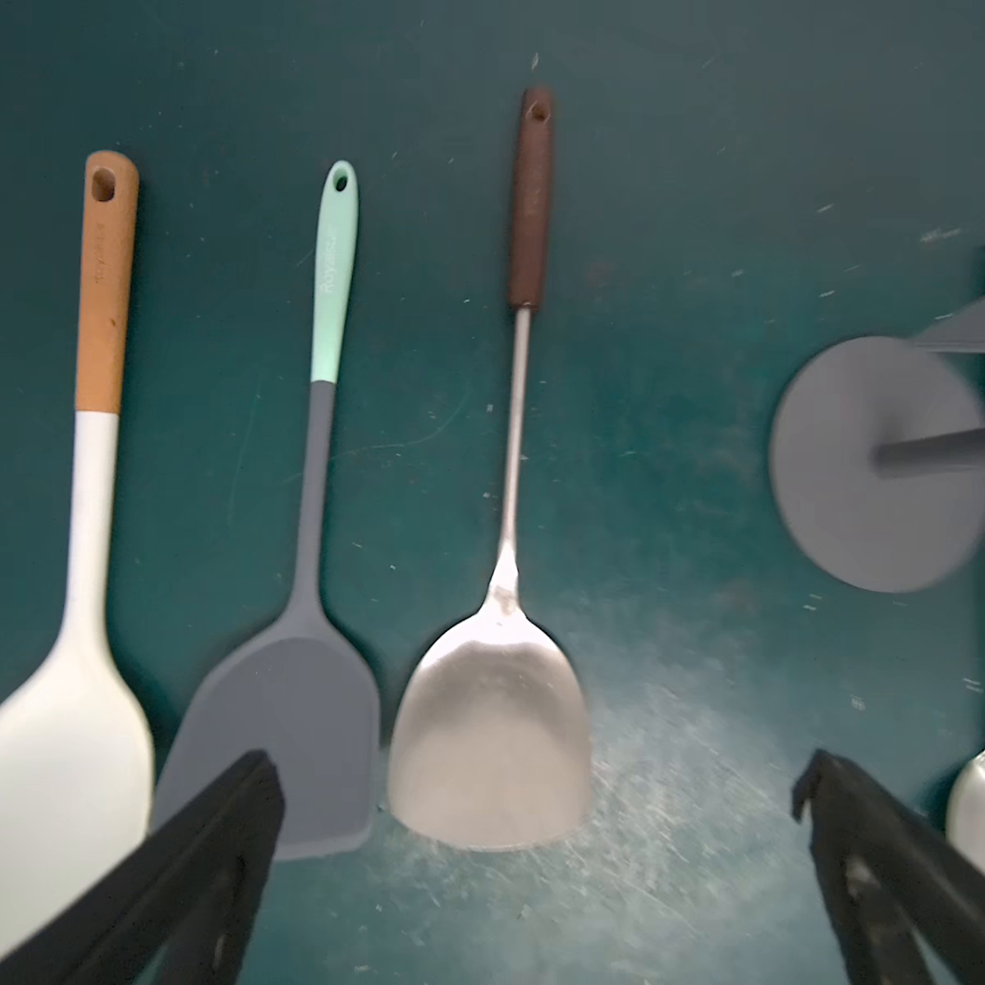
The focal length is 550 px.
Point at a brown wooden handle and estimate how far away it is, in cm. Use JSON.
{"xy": [111, 172], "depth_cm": 27.7}
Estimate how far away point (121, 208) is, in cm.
27.6
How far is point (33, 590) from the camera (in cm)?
27.1
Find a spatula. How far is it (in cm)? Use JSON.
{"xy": [34, 822], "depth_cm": 25.6}
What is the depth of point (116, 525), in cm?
27.7
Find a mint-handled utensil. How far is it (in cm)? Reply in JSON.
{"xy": [286, 699], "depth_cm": 27.0}
